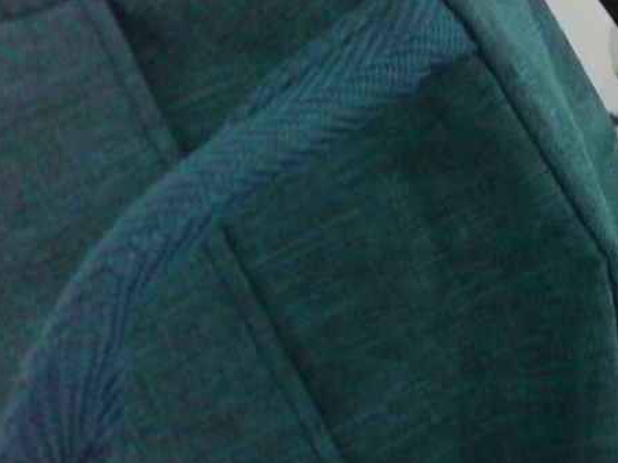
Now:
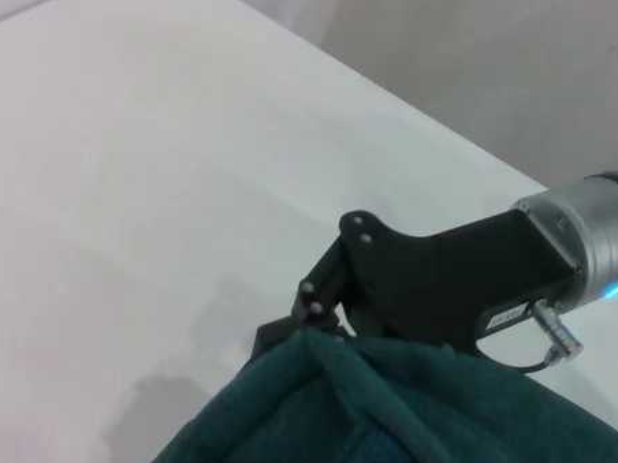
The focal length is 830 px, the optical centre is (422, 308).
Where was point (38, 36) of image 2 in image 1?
out of view
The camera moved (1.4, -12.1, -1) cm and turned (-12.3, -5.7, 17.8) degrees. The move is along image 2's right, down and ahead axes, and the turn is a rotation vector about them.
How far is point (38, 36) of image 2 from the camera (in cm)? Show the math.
In image 1: out of view, so can't triangulate
Depth by eye ≈ 54.8 cm
